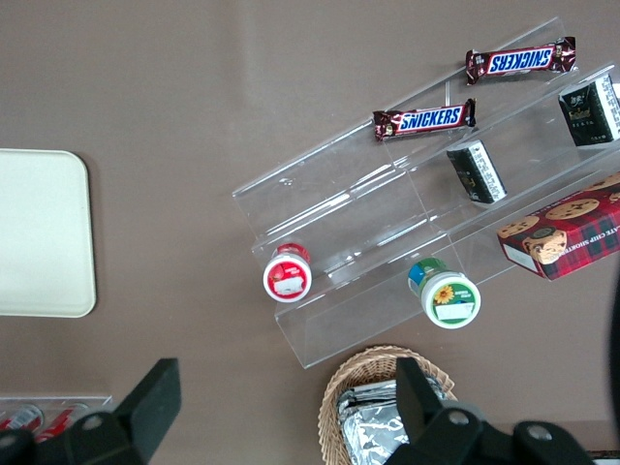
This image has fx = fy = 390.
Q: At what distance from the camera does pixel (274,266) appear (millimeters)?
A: 397mm
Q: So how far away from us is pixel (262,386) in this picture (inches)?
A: 24.2in
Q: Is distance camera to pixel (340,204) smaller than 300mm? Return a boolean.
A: False
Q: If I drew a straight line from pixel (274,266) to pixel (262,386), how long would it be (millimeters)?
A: 307mm
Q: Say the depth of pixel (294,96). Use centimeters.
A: 54.2cm
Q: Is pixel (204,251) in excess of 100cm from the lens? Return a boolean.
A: False
